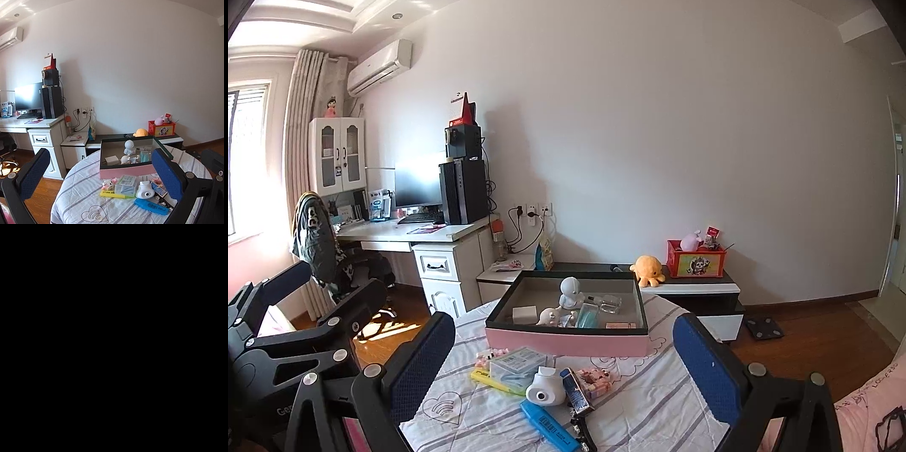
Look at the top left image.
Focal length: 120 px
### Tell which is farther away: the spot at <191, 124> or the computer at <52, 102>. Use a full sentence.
Checking the spot at <191, 124> against the computer at <52, 102>, the farther from the camera turns out to be the spot at <191, 124>.

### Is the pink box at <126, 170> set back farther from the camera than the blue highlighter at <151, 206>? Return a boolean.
True

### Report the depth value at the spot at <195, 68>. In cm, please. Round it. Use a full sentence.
The spot at <195, 68> lies at roughly 151 centimetres from the camera.

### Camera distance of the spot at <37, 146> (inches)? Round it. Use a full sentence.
The spot at <37, 146> lies at roughly 44 inches from the camera.

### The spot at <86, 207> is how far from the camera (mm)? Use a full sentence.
In camera coordinates, the spot at <86, 207> has a depth of 256 millimetres.

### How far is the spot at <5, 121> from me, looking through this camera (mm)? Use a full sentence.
The spot at <5, 121> appears at a camera distance of 1279 millimetres.

